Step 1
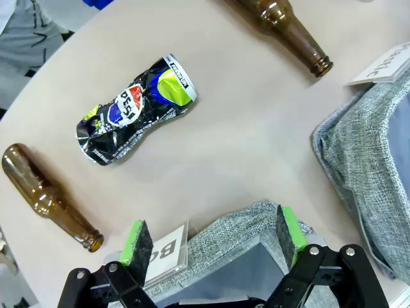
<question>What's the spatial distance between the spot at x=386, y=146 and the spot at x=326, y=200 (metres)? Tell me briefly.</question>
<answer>The distance is about 0.121 m.</answer>
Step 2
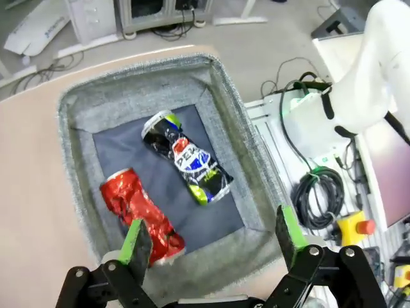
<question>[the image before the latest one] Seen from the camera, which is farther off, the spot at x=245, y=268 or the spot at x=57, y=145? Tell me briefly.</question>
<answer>The spot at x=57, y=145 is further.</answer>
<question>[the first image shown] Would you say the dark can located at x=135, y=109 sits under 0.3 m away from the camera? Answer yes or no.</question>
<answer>yes</answer>
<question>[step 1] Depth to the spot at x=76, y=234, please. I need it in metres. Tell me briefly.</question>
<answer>0.219 m or so.</answer>
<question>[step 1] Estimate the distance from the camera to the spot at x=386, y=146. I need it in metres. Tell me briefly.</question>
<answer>Maybe 0.114 m.</answer>
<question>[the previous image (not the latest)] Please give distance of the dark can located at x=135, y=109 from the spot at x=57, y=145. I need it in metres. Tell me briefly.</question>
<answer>approx 0.157 m</answer>
